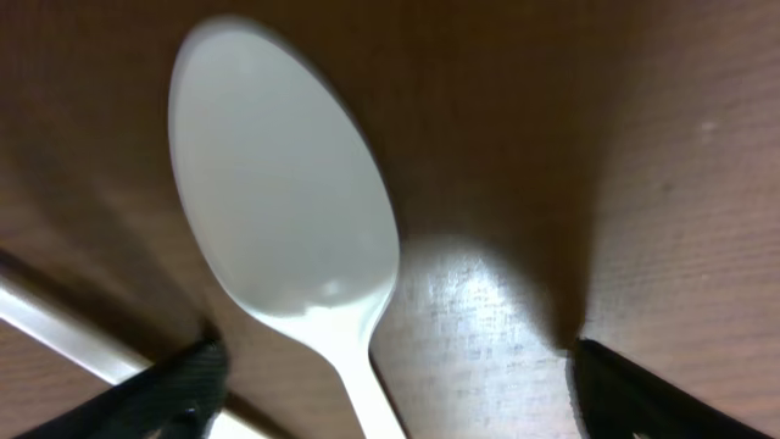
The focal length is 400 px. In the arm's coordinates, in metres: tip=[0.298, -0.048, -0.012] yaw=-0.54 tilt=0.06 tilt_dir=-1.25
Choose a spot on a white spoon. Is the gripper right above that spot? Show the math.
White spoon: pixel (283, 193)
Where the gripper would land: (388, 356)
Offset right in the picture: about -0.020 m
Offset up in the picture: about 0.045 m
Picture right, in the arm's axes = (cos(yaw), sin(yaw)) = (cos(-0.54), sin(-0.54)) = (0.858, -0.514)
Picture up, in the arm's axes = (-sin(yaw), cos(yaw)) = (0.514, 0.858)
Move = offset right * picture right + offset up * picture up = -0.020 * (0.858, -0.514) + 0.045 * (0.514, 0.858) = (0.006, 0.049) m
Goal = tip + move = (0.298, -0.048) + (0.006, 0.049) = (0.304, 0.001) m
Length of the move = sqrt(0.006^2 + 0.049^2) = 0.049 m
Lined up (within 0.02 m)? 0.049 >= 0.02, so no
